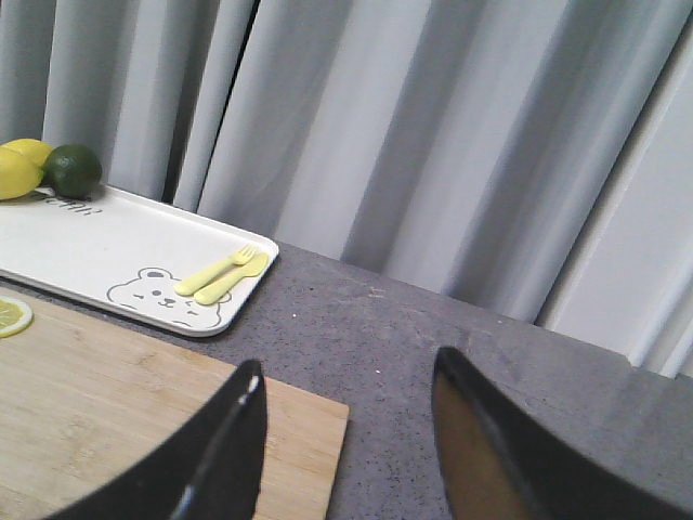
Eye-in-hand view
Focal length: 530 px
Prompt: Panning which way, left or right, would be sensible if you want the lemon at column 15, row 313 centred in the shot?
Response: Left.

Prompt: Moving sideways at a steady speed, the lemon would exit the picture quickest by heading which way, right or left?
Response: Left.

